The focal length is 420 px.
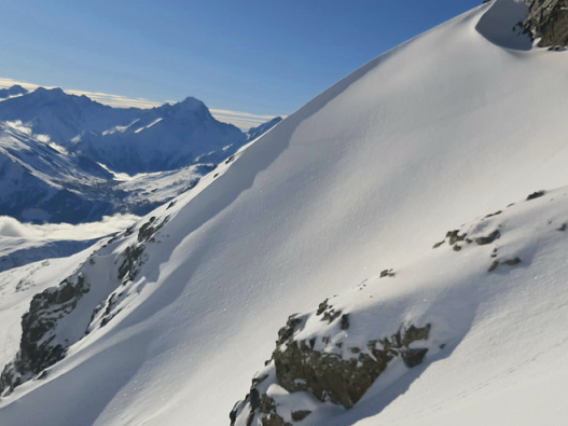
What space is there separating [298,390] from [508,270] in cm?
1129

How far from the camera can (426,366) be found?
1654 cm

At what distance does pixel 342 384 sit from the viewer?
18.3 meters

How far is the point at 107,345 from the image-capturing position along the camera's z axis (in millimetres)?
44541

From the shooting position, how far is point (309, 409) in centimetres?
1906

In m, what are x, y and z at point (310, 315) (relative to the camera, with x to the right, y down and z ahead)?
(1.56, 5.71, 23.52)

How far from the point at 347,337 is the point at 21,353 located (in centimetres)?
7262

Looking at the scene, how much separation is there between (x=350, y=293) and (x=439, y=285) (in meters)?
5.20

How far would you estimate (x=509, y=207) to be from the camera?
73.0ft

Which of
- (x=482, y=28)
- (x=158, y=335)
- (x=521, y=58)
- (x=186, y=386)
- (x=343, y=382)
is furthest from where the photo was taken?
(x=482, y=28)

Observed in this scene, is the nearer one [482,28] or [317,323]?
[317,323]

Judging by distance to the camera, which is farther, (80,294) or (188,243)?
(80,294)

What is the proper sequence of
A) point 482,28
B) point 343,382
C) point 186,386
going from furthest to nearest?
point 482,28 > point 186,386 > point 343,382

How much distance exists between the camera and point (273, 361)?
23280mm

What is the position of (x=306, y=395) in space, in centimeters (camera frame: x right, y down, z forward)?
(110, 850, 1970)

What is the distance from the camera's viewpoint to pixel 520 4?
61.6 m

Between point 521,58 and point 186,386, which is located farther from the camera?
point 521,58

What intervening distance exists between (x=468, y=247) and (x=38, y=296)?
258 feet

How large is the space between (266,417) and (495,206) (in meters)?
19.6

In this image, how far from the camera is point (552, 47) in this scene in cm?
5005

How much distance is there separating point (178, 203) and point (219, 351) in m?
33.8

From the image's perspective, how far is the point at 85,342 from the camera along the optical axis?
49.3 meters

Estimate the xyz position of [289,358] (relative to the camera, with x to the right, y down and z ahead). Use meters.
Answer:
(0.32, 7.19, 20.97)
